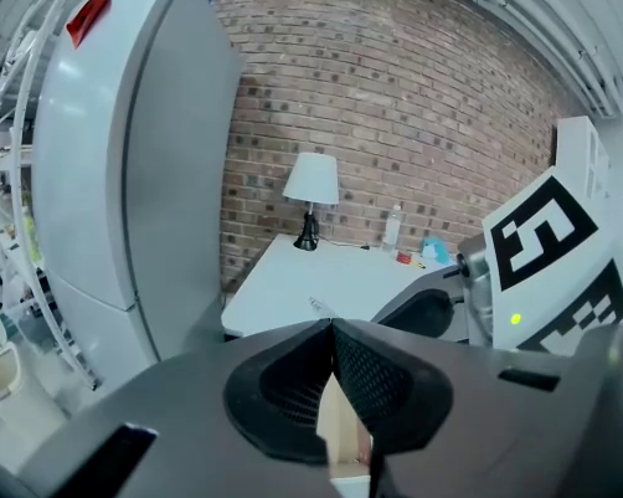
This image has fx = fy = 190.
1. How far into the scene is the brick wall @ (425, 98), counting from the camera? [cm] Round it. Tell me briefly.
63 centimeters.
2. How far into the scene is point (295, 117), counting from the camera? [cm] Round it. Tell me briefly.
70 centimeters.
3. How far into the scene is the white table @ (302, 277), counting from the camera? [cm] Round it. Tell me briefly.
54 centimeters.
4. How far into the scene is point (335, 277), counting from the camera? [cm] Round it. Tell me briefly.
57 centimeters.
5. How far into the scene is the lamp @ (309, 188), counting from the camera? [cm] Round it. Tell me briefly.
60 centimeters.
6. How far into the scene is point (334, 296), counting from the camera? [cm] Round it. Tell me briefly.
47 centimeters.
